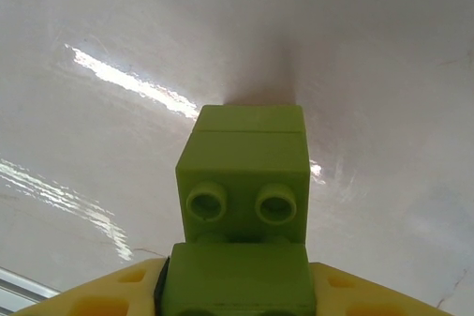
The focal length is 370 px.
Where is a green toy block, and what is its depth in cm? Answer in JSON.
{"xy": [239, 301], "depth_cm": 7.3}
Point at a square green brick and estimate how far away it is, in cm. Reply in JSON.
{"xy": [244, 180], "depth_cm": 8.5}
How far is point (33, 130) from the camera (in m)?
0.178
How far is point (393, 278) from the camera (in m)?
0.198
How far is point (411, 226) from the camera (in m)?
0.180
